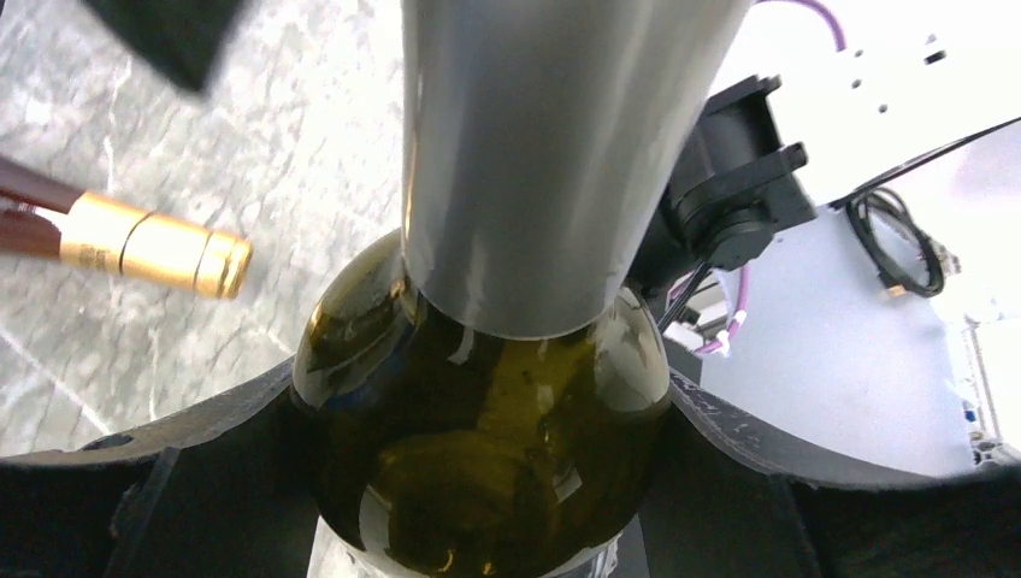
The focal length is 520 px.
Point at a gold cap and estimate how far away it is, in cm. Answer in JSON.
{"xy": [125, 241], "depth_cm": 20.1}
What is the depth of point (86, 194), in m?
0.201
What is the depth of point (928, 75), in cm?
23.2
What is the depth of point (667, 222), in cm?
33.1
